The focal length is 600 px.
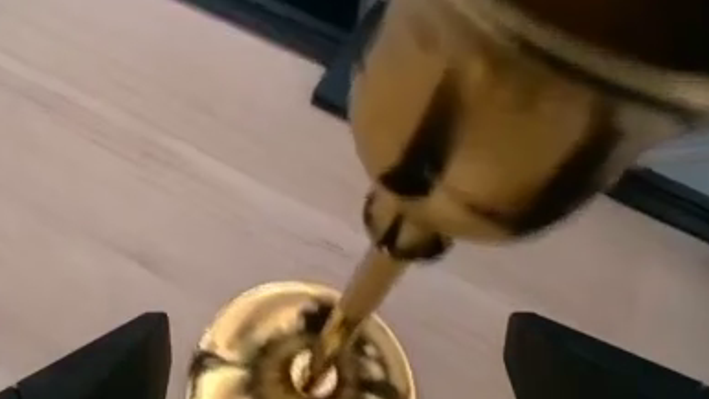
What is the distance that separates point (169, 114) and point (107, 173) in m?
0.032

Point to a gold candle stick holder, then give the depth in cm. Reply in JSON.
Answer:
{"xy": [300, 398], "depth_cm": 16.3}

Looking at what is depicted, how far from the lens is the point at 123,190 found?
0.635 ft

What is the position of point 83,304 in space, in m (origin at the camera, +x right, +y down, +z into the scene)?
(-0.083, 0.032, 0.172)

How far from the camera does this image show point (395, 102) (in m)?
0.044

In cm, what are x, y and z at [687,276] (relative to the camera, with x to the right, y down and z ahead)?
(11.6, 2.7, 22.0)

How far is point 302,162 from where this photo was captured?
0.212 metres

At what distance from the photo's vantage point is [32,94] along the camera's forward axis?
0.205 meters

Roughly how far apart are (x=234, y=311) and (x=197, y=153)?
0.060 meters

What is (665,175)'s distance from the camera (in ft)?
0.778

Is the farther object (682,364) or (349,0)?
(349,0)

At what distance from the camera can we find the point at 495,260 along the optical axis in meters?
0.208

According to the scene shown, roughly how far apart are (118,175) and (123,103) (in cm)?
3.0

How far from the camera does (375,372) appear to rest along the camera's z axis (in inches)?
6.85

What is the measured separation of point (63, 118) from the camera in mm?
202

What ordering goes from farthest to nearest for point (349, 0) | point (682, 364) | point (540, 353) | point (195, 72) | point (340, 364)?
point (349, 0) → point (195, 72) → point (682, 364) → point (340, 364) → point (540, 353)

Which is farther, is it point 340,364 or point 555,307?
point 555,307

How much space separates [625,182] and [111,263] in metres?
0.186
